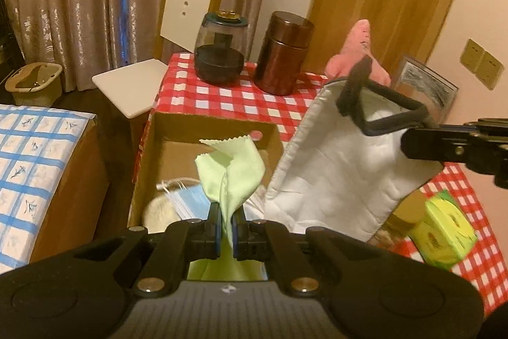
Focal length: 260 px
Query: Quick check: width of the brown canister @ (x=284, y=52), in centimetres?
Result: 11.0
